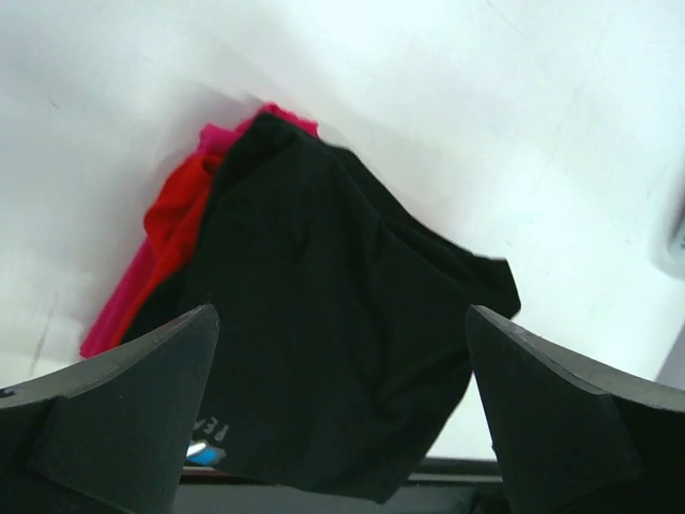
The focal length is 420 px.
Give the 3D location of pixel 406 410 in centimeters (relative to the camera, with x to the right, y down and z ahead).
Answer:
(4.6, 11.2, 32.0)

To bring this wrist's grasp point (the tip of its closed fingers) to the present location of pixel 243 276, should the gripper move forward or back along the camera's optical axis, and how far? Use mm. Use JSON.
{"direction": "forward", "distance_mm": 90}

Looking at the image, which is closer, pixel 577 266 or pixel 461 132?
pixel 461 132

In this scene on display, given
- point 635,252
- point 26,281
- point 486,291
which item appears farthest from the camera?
point 635,252

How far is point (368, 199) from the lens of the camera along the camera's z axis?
292 millimetres

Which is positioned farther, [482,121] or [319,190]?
[482,121]

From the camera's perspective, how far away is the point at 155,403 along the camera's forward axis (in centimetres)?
10.1

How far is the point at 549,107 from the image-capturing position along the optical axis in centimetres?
42.5

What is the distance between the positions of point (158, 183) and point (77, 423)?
9.32 inches

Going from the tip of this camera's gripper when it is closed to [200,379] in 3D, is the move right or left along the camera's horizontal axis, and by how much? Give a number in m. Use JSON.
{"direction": "left", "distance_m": 0.044}

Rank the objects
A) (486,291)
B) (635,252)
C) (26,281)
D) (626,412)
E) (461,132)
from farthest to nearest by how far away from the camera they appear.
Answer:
(635,252), (461,132), (486,291), (26,281), (626,412)

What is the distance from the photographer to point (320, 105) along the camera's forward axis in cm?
31.5

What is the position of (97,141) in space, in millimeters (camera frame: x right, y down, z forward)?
(-154, -75, 258)

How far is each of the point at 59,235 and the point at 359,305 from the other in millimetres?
197

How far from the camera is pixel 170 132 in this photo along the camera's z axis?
10.80 inches

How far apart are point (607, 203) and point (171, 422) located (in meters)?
0.565

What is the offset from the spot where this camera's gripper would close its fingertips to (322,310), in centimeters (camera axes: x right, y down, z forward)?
(-1.3, 1.3, 12.1)

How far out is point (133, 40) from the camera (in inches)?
9.85

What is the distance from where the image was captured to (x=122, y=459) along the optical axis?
0.282 ft

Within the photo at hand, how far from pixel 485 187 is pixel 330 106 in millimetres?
185

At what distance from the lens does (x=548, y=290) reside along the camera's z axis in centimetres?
51.5

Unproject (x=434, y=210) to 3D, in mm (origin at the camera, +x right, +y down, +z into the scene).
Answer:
(83, -50, 395)

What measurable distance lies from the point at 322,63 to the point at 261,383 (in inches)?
9.00

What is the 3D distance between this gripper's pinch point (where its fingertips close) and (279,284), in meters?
0.110

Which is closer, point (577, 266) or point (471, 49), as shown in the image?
point (471, 49)

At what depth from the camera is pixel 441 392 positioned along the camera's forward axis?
1.058ft

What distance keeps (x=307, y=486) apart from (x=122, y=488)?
24.3cm
